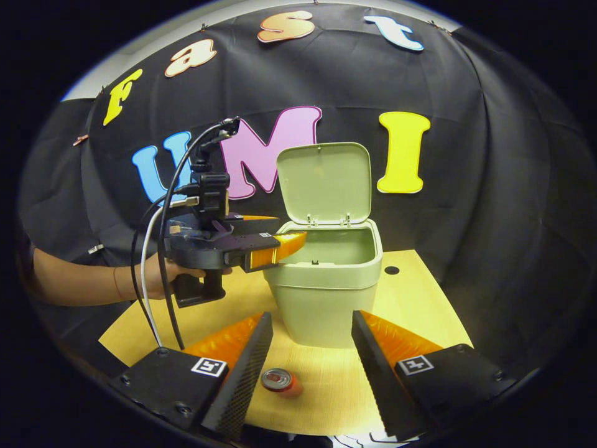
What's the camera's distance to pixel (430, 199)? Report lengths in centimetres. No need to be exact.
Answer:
around 56 cm
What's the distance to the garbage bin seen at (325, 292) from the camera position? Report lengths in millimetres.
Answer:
around 277 mm
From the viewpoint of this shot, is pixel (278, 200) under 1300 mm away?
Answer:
yep
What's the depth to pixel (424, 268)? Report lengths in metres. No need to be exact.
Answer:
around 0.58 m
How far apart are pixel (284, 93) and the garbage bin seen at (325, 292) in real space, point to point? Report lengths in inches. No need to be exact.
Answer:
around 23 in
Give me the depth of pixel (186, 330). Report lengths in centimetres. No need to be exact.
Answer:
around 44 cm
